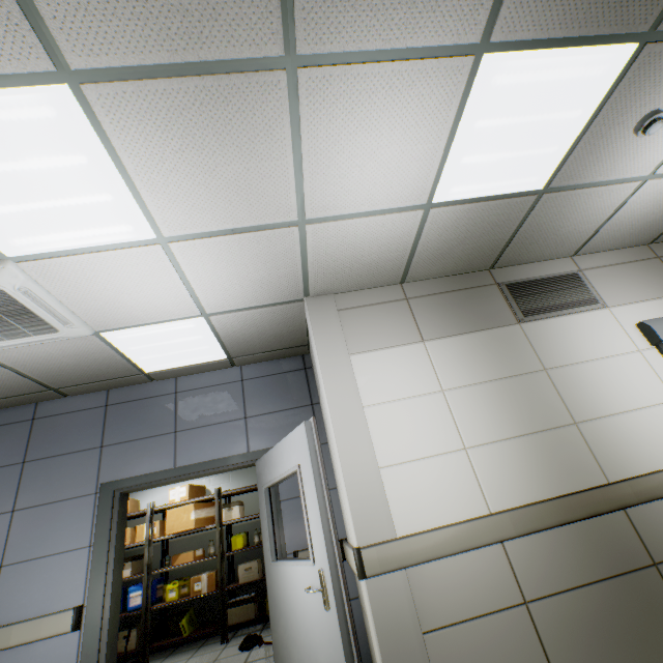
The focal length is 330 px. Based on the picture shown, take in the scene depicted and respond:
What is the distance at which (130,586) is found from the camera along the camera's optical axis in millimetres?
5914

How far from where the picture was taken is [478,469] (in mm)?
2604

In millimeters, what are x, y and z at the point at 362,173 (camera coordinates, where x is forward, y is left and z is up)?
(2221, -205, 1058)

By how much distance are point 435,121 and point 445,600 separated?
307 centimetres

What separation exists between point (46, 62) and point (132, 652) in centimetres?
744

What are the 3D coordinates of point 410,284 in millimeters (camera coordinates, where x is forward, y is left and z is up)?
(3480, -832, 495)

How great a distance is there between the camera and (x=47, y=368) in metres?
3.43

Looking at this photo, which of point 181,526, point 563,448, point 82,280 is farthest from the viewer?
point 181,526

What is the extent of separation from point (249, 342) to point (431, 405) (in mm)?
2130

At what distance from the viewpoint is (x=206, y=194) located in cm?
211

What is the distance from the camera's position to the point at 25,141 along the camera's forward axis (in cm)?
166

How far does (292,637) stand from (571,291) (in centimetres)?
407

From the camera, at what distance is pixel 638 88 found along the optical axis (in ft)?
6.92

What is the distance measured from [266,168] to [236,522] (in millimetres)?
6837

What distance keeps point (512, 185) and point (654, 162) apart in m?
1.24

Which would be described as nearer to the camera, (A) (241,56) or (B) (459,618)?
(A) (241,56)

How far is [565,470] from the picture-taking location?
103 inches

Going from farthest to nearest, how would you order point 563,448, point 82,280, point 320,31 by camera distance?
point 563,448 > point 82,280 > point 320,31

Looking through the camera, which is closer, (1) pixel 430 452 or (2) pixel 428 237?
(1) pixel 430 452

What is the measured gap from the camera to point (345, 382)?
2893mm

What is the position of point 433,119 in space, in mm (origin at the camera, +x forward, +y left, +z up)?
(2002, -616, 1279)

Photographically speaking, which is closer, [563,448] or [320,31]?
[320,31]

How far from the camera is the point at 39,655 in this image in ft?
9.61
